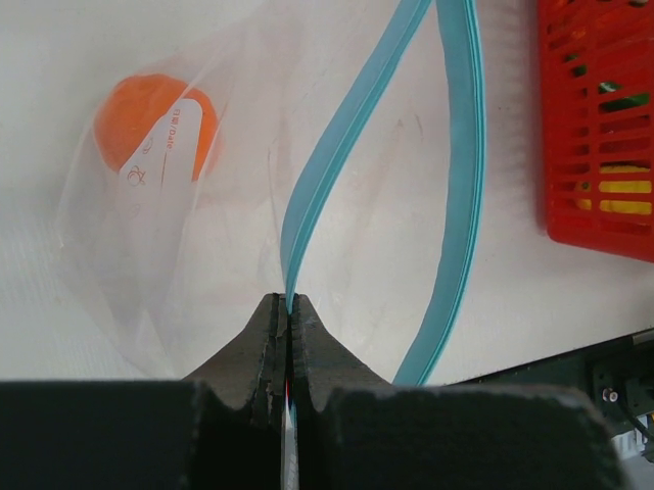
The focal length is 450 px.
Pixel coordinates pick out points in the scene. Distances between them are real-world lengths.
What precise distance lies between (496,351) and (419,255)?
0.120m

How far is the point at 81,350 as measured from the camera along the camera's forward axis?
310mm

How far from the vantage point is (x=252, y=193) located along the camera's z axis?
1.126ft

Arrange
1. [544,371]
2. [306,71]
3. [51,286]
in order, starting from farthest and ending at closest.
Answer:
[544,371] → [306,71] → [51,286]

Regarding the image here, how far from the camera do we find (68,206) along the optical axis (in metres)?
0.304

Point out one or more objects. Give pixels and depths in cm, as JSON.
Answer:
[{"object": "zip-top bag", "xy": [111, 240], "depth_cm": 31.3}]

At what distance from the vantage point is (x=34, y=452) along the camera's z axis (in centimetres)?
2.9

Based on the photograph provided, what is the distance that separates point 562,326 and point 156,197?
38.7cm

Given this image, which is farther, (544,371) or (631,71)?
(544,371)

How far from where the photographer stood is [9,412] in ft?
0.101

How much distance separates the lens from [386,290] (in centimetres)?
38.0

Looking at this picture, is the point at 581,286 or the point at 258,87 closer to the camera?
the point at 258,87

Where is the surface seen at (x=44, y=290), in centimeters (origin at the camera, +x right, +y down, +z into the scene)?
(-20.3, 3.3, 30.1)

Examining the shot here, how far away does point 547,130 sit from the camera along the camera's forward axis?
15.81 inches

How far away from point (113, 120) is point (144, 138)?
22mm

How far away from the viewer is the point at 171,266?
0.327m

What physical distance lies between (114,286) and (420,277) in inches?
9.73

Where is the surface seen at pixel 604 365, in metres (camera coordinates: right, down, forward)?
(0.271, 0.119, 0.450)
